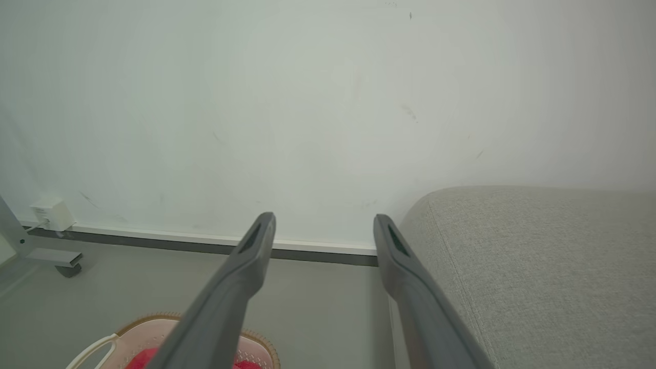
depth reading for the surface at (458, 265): 29.3 cm
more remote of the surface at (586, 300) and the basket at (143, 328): The basket at (143, 328)
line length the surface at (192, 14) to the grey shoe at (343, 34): Not in this picture
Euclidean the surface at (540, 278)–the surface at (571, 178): 45.2 cm
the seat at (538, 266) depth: 25.2 cm
